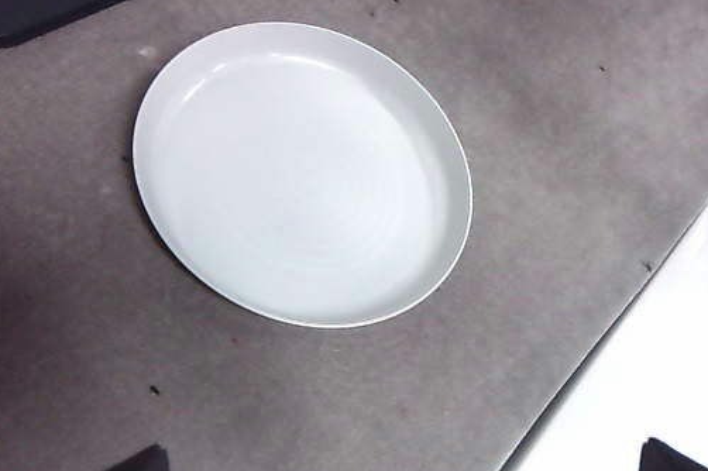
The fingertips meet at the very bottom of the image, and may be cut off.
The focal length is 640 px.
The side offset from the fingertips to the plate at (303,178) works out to 6 cm left.
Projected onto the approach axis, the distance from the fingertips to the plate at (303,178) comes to 26 cm.
